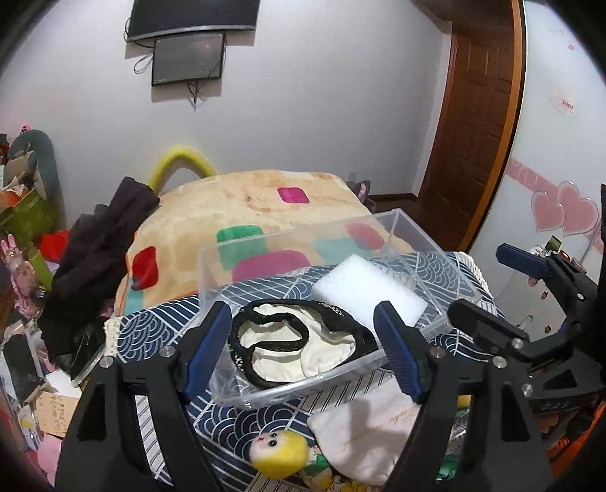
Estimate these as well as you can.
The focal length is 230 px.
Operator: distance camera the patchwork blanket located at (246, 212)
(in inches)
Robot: About 22.3 inches.
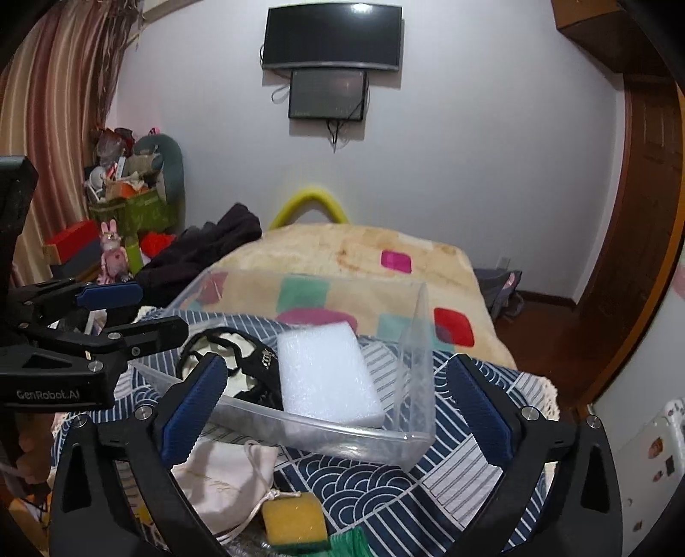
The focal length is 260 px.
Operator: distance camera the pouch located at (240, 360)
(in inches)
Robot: About 8.5 inches.
